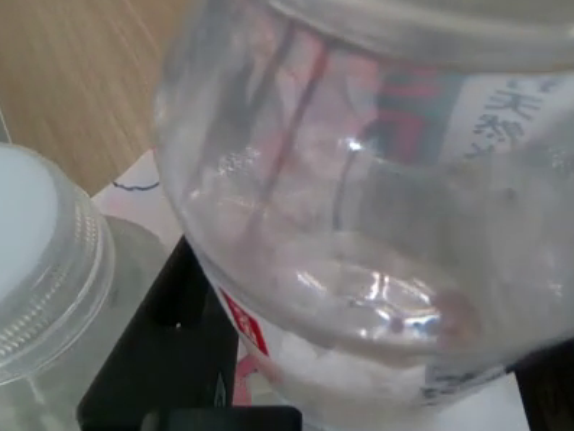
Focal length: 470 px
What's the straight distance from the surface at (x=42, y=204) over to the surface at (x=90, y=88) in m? 0.34m
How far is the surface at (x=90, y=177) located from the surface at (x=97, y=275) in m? Around 0.27m, point to point.
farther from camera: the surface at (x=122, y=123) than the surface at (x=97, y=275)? yes
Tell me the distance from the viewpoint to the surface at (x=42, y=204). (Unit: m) It's about 0.08m away.
